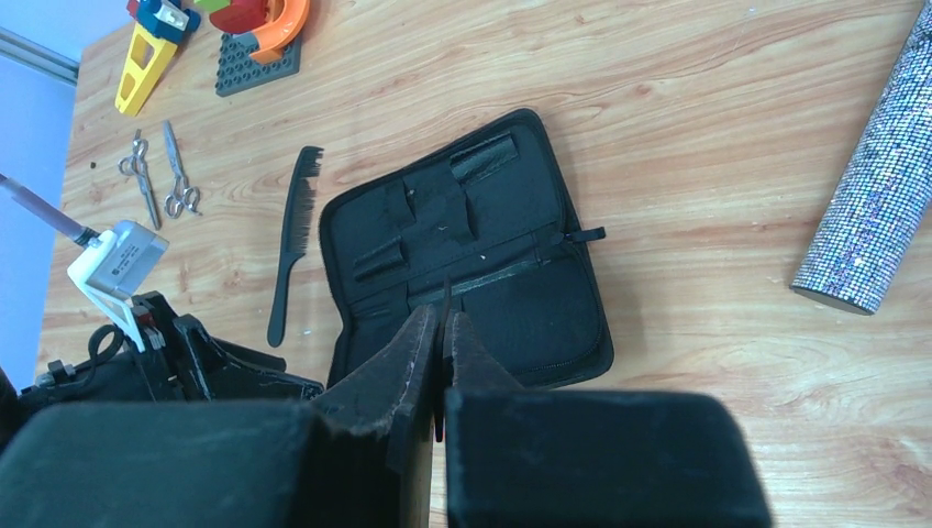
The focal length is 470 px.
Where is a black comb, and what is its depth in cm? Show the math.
Pixel: (296, 237)
Edges: (275, 347), (309, 146)
Size in pixels = sqrt((309 - 275)^2 + (347 - 146)^2) = 204 px
Physical size ≈ 20.5 cm
Distance = focal length * physical size / size in pixels = 470 * 20.5 / 204 = 47.2 cm
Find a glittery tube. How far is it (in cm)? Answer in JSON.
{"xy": [879, 198], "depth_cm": 23.8}
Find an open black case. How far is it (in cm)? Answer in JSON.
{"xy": [473, 264], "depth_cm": 36.8}
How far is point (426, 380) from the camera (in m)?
0.093
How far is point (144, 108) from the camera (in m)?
0.651
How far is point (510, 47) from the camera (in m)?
0.397
